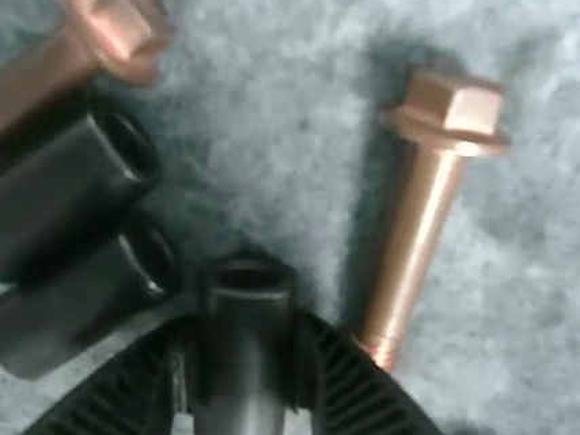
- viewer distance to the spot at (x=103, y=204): 10.2 cm
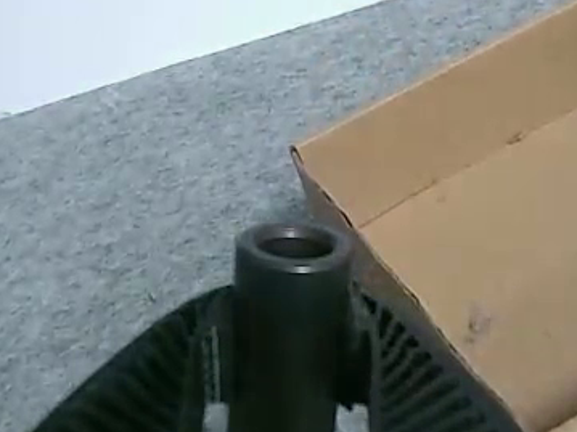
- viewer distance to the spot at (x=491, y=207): 28.1 cm
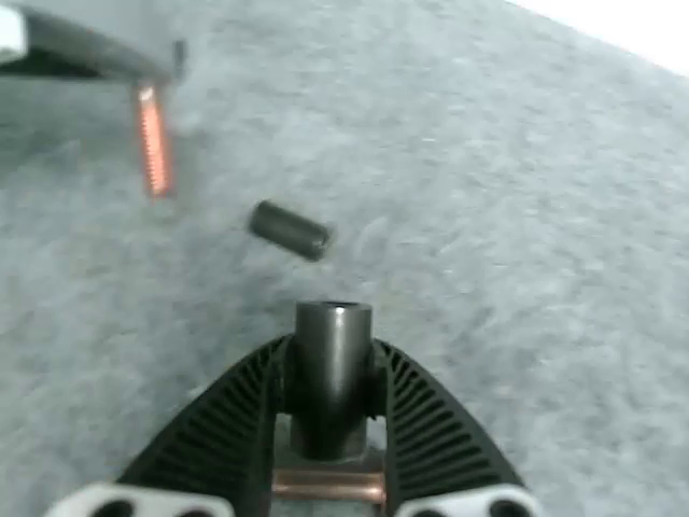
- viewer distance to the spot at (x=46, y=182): 22.7 cm
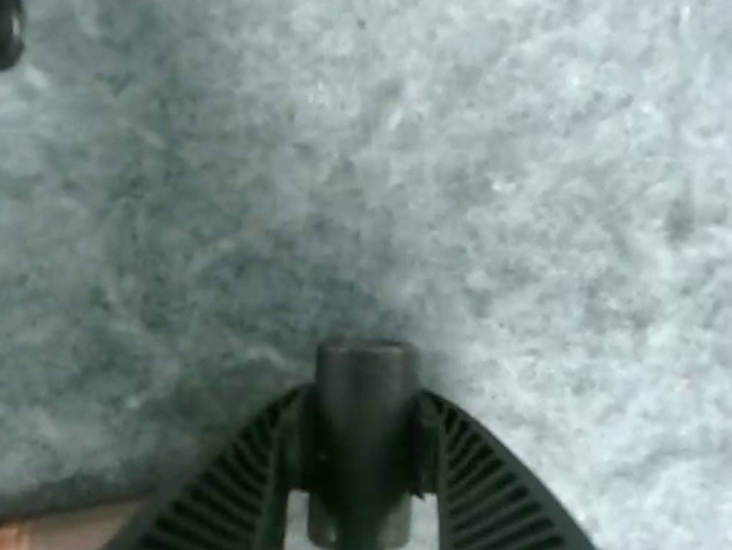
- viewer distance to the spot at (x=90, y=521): 12.4 cm
